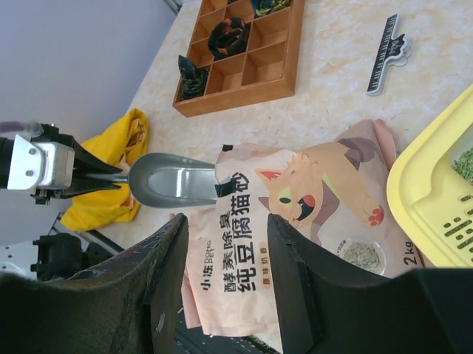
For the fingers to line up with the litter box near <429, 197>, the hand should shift 18.3 cm right.
